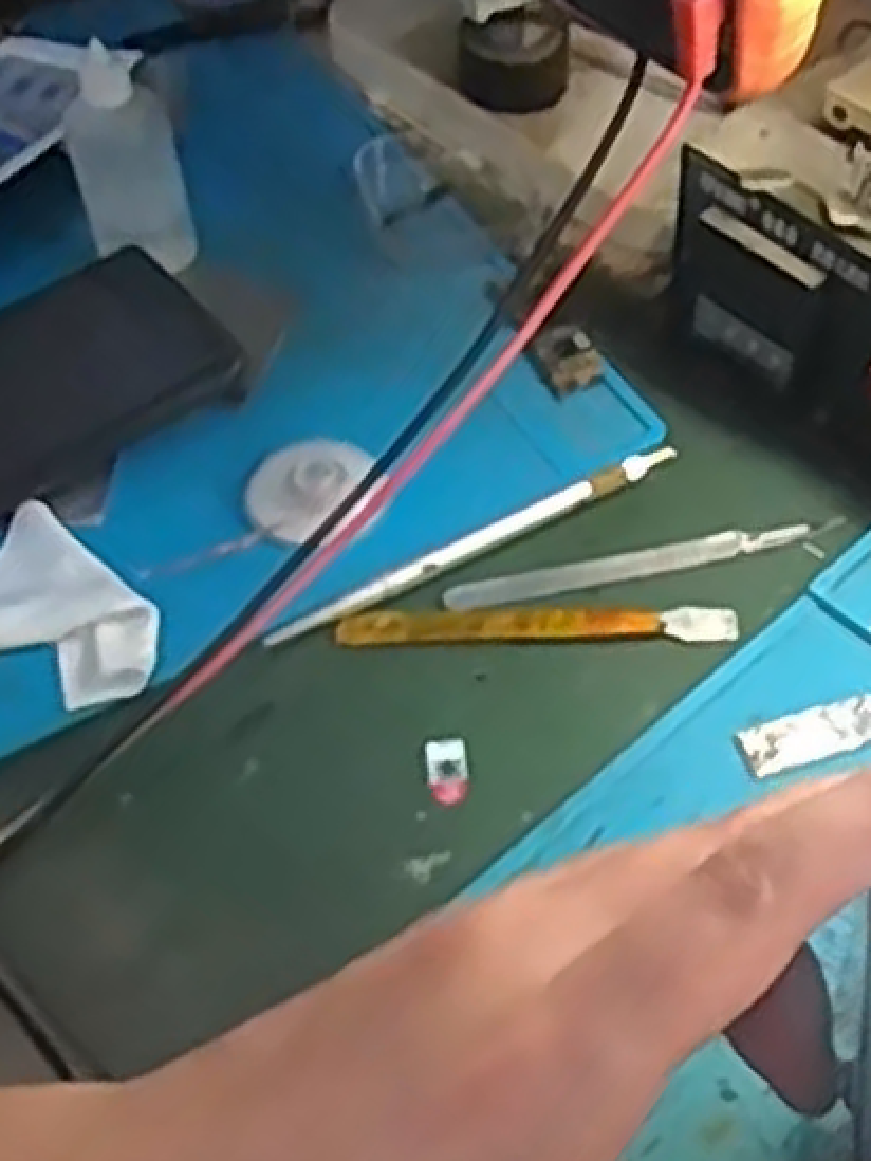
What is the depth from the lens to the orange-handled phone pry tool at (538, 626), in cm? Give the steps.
Edge pixels: (335, 628), (738, 623)
Physical size across the line of sight: about 12.3 cm
Size in the image = sqrt((738 - 335)^2 + (628 - 623)^2) = 403 px
Focal length: about 1490 px
Depth = focal length * physical size / size in the image = 1490 * 12.3 / 403 = 45.5 cm
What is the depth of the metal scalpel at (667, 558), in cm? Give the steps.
Edge pixels: (442, 603), (844, 522)
Physical size across the line of sight: about 13.1 cm
Size in the image = sqrt((844 - 442)^2 + (603 - 522)^2) = 410 px
Depth = focal length * physical size / size in the image = 1490 * 13.1 / 410 = 47.6 cm
